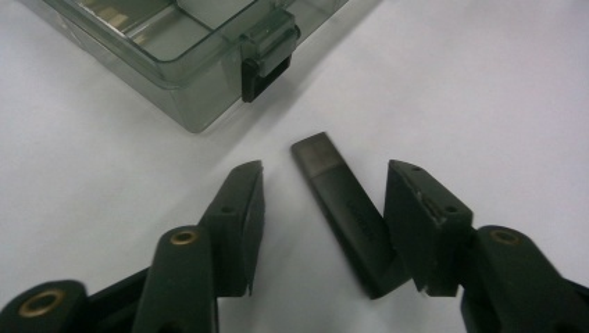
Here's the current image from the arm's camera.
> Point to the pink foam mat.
no pink foam mat in this image
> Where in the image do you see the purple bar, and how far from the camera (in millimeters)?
not in this picture
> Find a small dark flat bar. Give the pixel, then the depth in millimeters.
(345, 208), 104 millimeters
